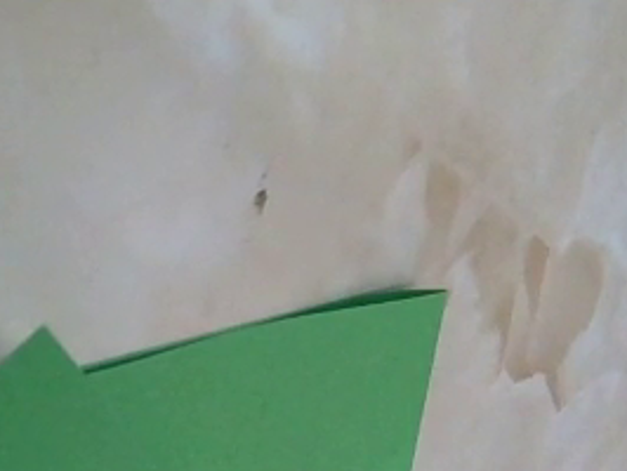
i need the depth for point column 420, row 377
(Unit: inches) The depth is 4.8in.
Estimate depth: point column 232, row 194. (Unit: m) About 0.086m from the camera.
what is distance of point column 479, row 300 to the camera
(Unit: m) 0.137m or so.
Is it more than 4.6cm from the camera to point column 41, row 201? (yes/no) yes
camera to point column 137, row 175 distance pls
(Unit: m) Approximately 0.075m.
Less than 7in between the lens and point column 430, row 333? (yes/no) yes
